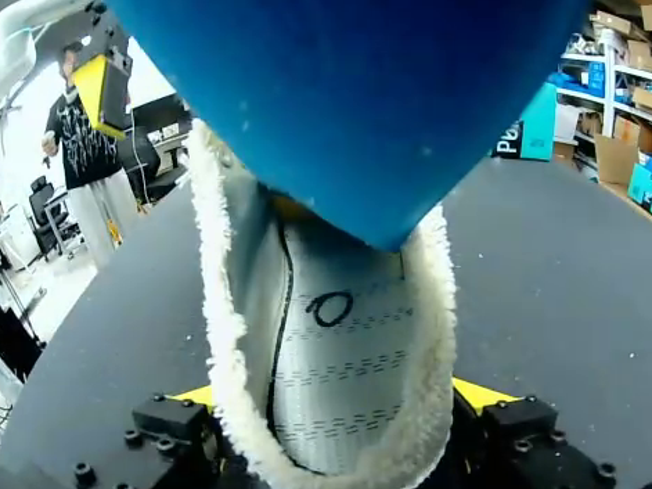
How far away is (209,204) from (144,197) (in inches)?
100.09

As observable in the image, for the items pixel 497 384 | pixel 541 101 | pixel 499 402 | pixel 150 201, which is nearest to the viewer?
pixel 499 402

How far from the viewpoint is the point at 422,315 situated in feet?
0.25

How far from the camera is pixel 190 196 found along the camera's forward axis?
40.1 centimetres

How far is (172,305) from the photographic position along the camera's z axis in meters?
0.18

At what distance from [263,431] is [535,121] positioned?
1.753 feet

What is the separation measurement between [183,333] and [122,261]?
0.17 metres

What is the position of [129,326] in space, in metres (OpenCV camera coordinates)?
(-0.138, 0.052, 0.164)

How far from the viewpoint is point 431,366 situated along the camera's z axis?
67mm

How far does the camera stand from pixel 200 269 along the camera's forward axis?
8.44 inches

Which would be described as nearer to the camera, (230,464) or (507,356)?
(230,464)

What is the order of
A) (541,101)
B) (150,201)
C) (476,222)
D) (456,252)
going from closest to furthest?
(456,252)
(476,222)
(541,101)
(150,201)

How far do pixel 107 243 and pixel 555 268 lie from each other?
6.294 feet

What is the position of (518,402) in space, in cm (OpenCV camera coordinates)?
(5.6, 4.5, 6.2)

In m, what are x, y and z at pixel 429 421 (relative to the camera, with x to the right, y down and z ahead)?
(0.024, 0.042, 0.056)

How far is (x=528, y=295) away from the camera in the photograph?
5.56 inches

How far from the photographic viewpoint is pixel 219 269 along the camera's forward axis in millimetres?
86

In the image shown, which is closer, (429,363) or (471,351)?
(429,363)

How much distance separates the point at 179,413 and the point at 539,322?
0.551ft

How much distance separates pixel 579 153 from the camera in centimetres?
192.3

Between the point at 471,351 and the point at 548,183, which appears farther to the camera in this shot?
the point at 548,183

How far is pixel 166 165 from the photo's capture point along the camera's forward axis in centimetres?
239.8

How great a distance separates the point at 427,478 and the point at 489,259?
0.488ft
